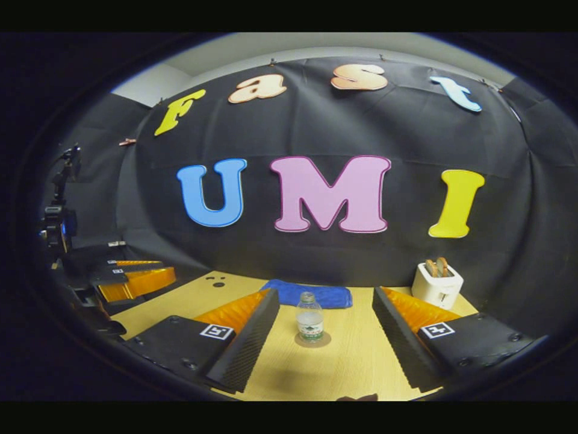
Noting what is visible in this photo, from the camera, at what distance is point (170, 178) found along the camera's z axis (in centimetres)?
79.2

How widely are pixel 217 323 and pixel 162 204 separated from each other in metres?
0.90

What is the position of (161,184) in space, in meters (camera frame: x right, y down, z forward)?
(-0.609, -0.189, 0.781)

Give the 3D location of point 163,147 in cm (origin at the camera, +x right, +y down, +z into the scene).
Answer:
(-63.3, -39.7, 77.7)

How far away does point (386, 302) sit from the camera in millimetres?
106

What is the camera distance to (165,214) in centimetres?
79.0

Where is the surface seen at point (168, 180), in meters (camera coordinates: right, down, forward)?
(-0.567, -0.204, 0.791)

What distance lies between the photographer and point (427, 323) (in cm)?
7.0

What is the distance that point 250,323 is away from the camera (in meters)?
0.09

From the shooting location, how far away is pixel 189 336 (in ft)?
0.22

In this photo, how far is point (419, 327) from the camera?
6.9 centimetres

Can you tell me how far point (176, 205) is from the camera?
2.630 ft

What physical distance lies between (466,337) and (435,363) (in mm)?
23

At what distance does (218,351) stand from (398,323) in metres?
0.09

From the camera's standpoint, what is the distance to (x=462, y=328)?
0.05 metres
